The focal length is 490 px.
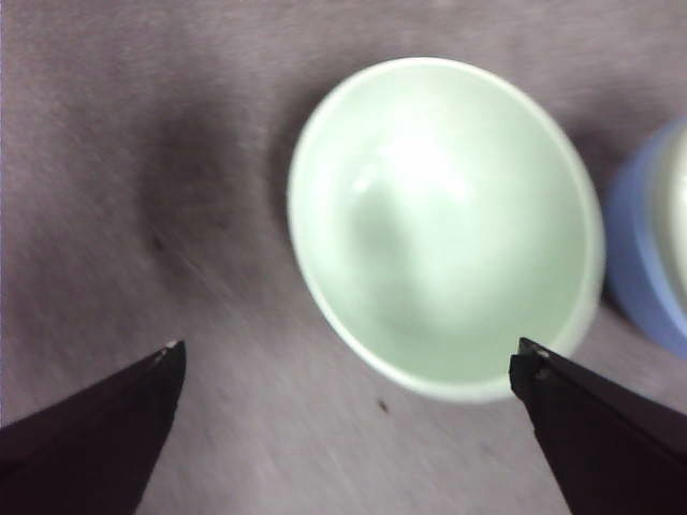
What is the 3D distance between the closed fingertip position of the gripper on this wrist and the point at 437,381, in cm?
6.5

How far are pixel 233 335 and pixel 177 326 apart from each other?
24 millimetres

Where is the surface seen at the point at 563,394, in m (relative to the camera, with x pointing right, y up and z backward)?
(0.047, -0.030, -0.108)

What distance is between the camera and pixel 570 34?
1.044ft

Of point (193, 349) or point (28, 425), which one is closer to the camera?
point (28, 425)

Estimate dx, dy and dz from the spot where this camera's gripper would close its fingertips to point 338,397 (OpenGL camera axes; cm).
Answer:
(-0.6, -3.9, -9.8)

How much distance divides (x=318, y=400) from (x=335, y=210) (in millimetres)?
90

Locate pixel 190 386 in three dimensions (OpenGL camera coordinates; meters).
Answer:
(-0.070, -0.056, -0.213)

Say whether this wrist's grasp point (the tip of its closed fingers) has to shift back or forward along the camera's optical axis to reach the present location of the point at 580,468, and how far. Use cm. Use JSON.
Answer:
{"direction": "back", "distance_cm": 2.9}

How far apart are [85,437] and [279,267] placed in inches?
5.86

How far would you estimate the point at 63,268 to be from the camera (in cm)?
20.8

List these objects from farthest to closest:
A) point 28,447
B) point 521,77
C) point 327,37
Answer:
point 521,77 → point 327,37 → point 28,447

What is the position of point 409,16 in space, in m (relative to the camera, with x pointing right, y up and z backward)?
(0.034, 0.141, -0.285)

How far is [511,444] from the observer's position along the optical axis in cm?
25.0

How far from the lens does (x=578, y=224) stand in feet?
0.749

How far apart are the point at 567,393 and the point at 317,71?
0.211 metres

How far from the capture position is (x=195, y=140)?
0.768 feet

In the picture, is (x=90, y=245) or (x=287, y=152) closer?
(x=90, y=245)

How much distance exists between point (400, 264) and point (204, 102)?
0.413 feet

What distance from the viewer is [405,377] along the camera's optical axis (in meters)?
0.179

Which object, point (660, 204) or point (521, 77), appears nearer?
point (660, 204)

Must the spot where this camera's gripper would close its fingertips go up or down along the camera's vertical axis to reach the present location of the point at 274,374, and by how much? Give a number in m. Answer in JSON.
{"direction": "down", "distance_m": 0.027}

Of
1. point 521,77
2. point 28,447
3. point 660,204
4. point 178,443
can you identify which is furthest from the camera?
point 521,77

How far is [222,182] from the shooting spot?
234mm

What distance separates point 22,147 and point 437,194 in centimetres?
19.4

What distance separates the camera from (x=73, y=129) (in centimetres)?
21.9

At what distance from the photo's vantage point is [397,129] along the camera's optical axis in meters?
0.237
